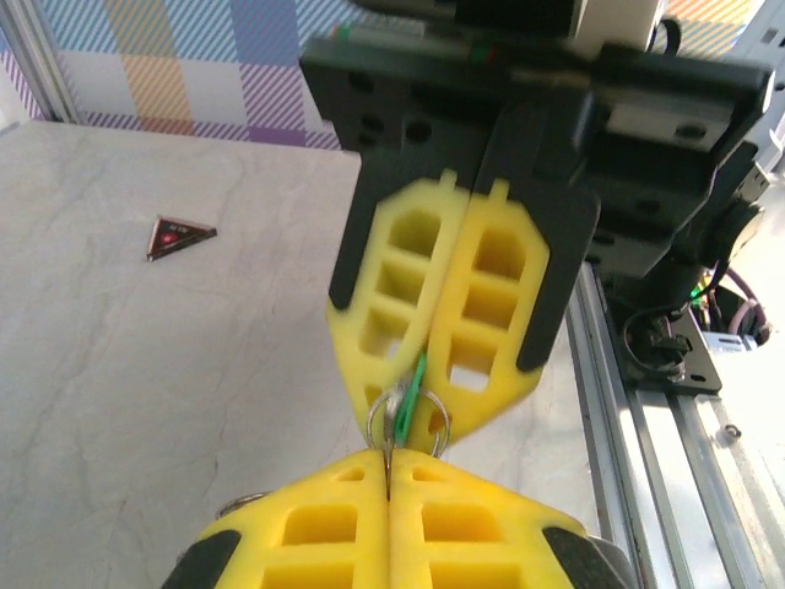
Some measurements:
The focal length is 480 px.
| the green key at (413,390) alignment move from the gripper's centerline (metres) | 0.005 right, then 0.009 up |
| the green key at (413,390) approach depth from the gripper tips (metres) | 0.016 |
